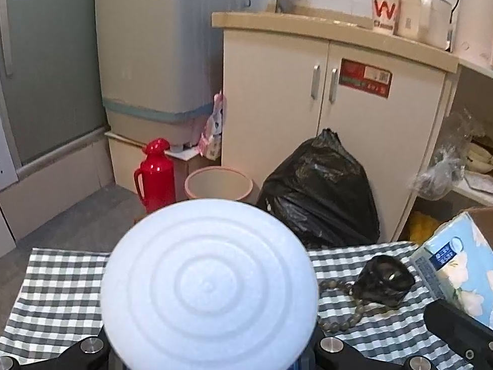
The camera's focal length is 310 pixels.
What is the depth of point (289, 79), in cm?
84.5
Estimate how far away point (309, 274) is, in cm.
6.9
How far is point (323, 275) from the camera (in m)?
0.37
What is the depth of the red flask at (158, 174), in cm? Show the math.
True size ~ 15.2 cm
Edges: (133, 179), (174, 172)
Size in the image = sqrt((174 - 133)**2 + (179 - 172)**2) = 42 px
Depth = focal length * true size / size in the image = 310 * 15.2 / 42 = 112.2 cm
